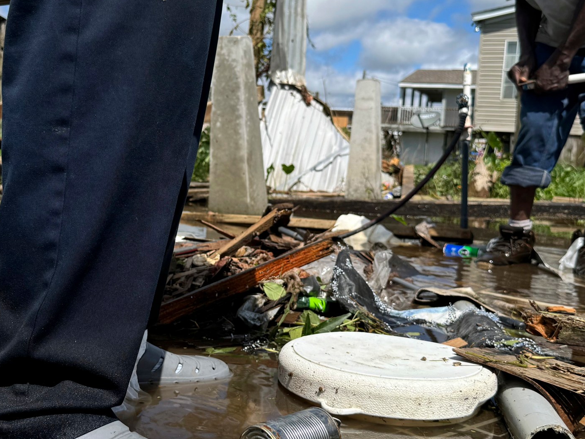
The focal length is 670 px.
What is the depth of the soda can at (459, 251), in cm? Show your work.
Edge pixels: (442, 249), (478, 252)
Physical span ≈ 28.4 cm
Span in pixels = √((478 - 442)² + (252 - 249)²) = 36 px
Distance = focal length × physical span / span in pixels = 670 × 28.4 / 36 = 528.6 cm
